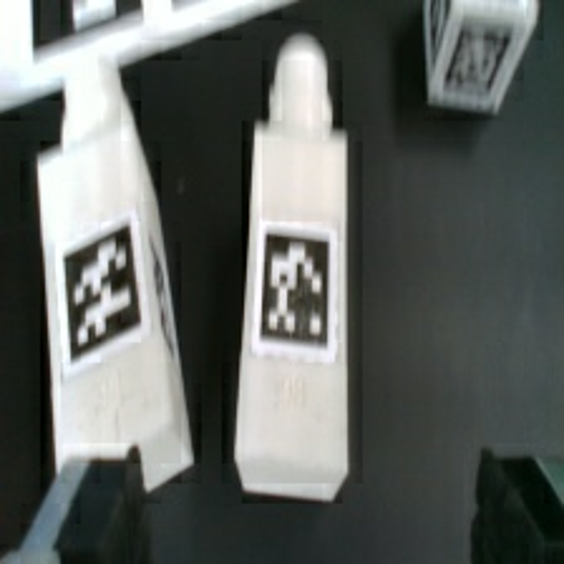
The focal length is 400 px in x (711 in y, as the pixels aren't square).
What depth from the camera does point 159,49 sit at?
17.8 centimetres

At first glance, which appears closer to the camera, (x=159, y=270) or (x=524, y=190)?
(x=159, y=270)

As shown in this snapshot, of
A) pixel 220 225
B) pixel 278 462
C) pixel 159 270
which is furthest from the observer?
pixel 220 225

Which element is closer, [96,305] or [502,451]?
[96,305]

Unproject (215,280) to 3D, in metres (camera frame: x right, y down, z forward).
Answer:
(-0.027, 0.001, 0.153)

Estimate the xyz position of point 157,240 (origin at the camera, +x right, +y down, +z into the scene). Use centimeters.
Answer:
(-4.5, -0.7, 14.0)

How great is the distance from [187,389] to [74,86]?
7.1cm

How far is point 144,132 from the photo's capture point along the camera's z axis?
0.168 m

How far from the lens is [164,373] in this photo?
0.372 feet

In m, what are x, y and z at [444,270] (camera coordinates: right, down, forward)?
(0.062, -0.002, 0.156)

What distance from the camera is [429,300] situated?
0.501 feet

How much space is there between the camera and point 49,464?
5.34 inches

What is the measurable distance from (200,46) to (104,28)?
0.044m

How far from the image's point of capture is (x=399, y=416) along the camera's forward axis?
14.2 centimetres

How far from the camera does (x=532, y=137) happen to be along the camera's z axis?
0.171 metres

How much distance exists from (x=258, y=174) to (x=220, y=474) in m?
0.059

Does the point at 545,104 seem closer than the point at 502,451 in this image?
No

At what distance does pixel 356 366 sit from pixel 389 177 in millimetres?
49

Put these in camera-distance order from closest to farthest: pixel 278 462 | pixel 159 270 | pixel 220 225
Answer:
1. pixel 278 462
2. pixel 159 270
3. pixel 220 225

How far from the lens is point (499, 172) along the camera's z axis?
167 mm

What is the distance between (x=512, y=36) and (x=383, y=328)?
79 mm

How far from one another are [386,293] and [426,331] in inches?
0.65

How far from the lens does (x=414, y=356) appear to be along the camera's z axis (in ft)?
0.483
